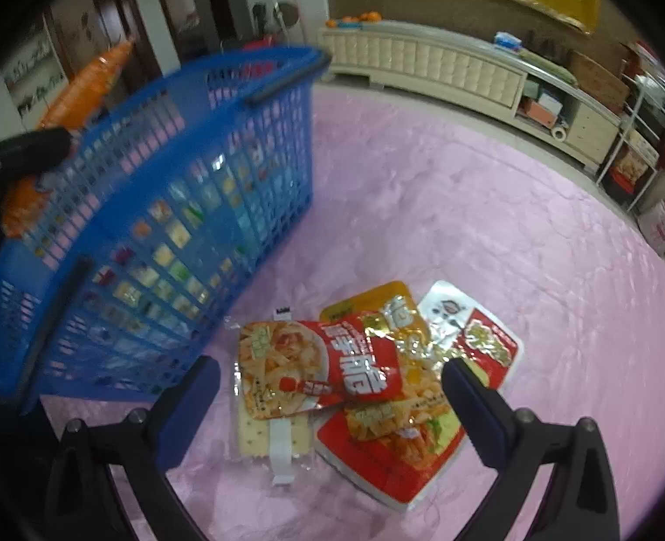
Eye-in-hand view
**Let me know the depth of the blue basket at (162, 194). Measure in mm. Tell me briefly.**
I'd say 79 mm.

**Estimate how far from the lens pixel (421, 105) is. Measure in mm. Tell me briefly.**
The camera is 1149 mm from pixel (421, 105).

**What is the depth value of pixel (205, 343)? Measure in mm. Tell me briefly.**
I'd estimate 169 mm.

**How much distance separates the camera from the pink mat at (482, 211)? Measure in mm. Tell me briefly.**
Roughly 219 mm.

